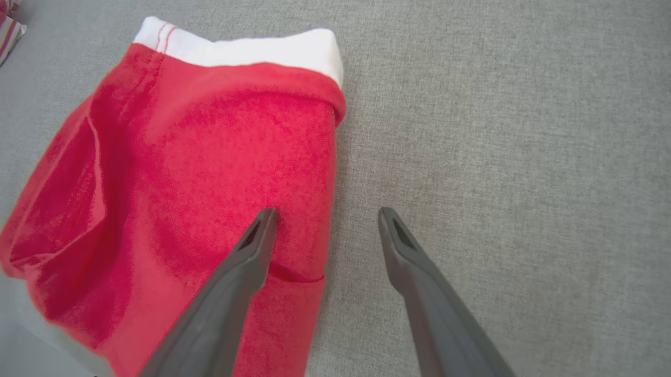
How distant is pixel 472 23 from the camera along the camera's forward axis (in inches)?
5.53

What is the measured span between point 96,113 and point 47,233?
74mm

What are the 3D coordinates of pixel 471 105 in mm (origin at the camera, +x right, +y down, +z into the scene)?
(70, -41, 130)

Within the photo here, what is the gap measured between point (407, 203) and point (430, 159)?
0.082ft

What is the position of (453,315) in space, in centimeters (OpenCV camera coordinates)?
(2.8, 3.1, 6.0)

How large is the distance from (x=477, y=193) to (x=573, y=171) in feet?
0.14

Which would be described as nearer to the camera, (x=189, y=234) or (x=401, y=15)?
(x=189, y=234)

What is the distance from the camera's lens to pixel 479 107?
0.13 metres

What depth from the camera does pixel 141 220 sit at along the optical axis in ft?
0.44

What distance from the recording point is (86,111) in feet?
0.42

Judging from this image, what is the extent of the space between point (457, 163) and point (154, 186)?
0.507ft

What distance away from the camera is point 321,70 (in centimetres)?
10.6

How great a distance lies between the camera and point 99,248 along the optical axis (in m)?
0.14

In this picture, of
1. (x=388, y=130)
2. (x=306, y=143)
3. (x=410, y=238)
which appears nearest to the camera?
(x=410, y=238)

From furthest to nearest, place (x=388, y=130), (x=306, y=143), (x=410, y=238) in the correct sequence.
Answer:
(x=388, y=130), (x=306, y=143), (x=410, y=238)

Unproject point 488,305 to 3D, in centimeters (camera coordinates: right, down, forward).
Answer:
(6.9, 5.3, 11.2)

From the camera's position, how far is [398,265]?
81 millimetres

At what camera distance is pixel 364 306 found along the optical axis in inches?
4.83

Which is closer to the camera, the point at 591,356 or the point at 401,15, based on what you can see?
the point at 591,356

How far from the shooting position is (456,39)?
0.460 feet

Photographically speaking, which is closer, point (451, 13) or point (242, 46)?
point (242, 46)

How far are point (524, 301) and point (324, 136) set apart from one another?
0.373 ft

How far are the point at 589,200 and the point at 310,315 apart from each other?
0.14 m
